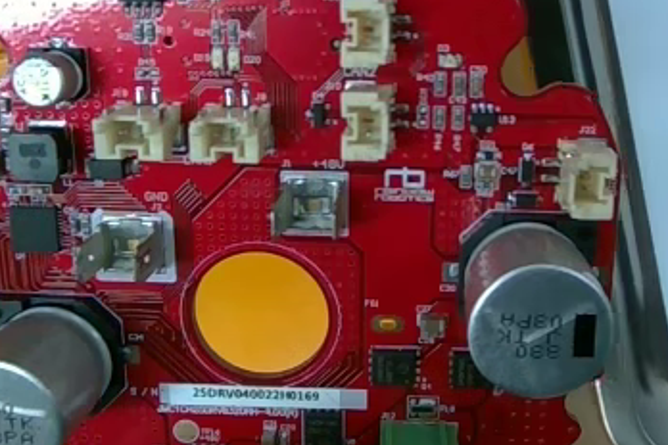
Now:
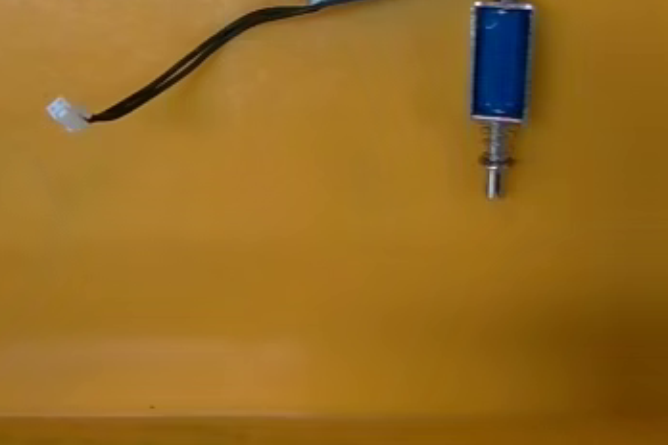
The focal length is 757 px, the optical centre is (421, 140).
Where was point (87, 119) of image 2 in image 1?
out of view
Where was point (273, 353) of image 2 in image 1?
out of view
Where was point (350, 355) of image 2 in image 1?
out of view
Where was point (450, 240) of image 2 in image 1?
out of view
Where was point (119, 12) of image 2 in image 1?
out of view
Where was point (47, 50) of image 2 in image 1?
out of view
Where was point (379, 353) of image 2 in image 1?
out of view
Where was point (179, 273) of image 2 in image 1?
out of view
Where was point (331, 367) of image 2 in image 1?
out of view
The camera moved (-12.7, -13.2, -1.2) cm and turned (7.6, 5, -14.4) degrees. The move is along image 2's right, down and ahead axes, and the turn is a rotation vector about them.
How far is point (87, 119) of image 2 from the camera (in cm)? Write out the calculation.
Same point in image 1: out of view, so can't triangulate
Depth by eye ≈ 20.1 cm
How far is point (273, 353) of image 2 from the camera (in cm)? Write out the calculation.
Same point in image 1: out of view, so can't triangulate
Depth by eye ≈ 21.4 cm
